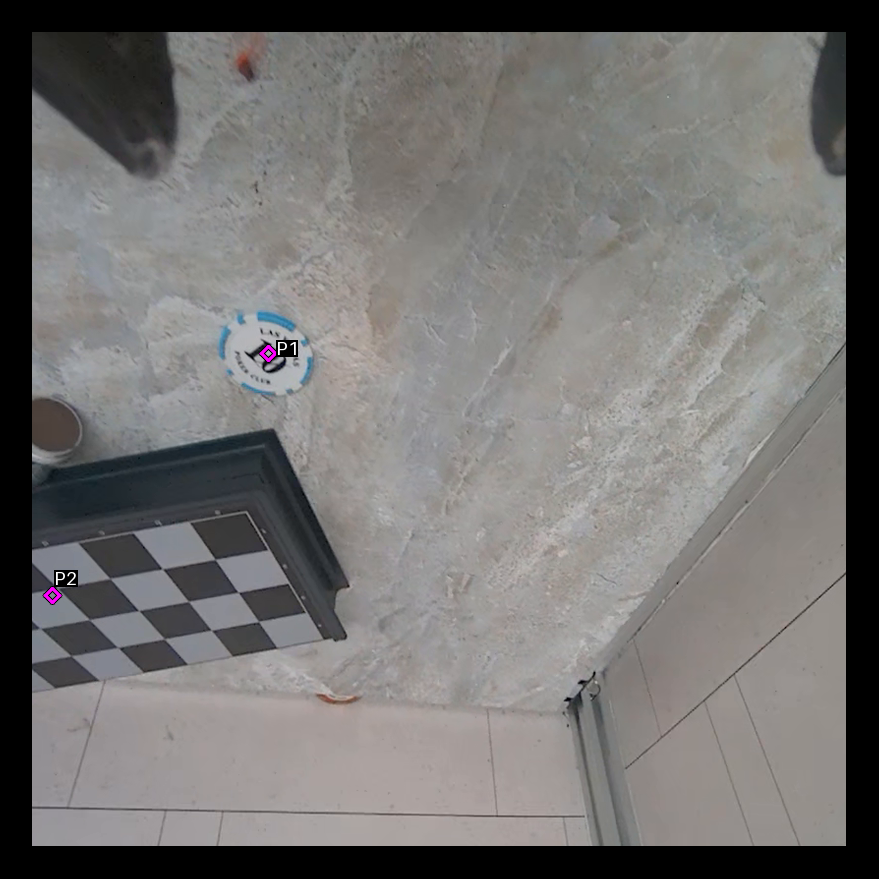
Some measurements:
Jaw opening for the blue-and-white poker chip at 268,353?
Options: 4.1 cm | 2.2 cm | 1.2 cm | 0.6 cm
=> 4.1 cm
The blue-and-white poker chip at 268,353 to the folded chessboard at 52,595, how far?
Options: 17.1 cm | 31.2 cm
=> 17.1 cm
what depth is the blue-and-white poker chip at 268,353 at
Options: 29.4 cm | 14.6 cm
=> 29.4 cm
